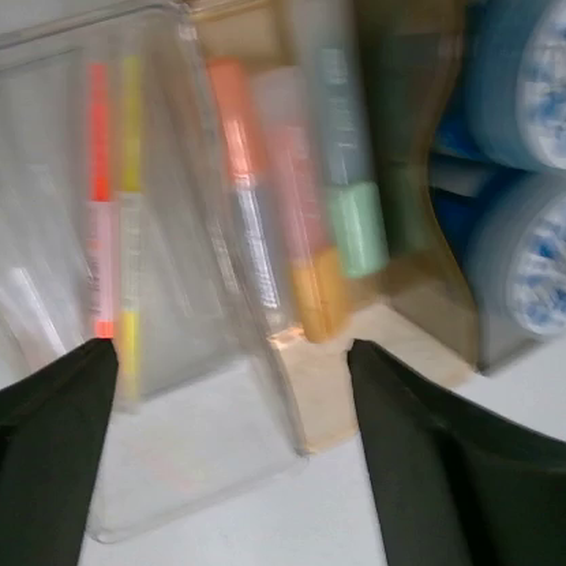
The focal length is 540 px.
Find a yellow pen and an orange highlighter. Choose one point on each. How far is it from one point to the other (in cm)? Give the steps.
Yellow pen: at (132, 100), depth ~ 19.0 cm
Orange highlighter: at (102, 209), depth ~ 19.7 cm
Offset across the image ~ 4.0 cm
Depth offset = 19.7 - 19.0 = 0.7 cm
Distance = sqrt(offset across the image**2 + depth offset**2) = sqrt(4.0**2 + 0.7**2) = 4.1 cm
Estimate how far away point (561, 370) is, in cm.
34.7
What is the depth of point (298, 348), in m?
0.245
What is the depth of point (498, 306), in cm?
19.7
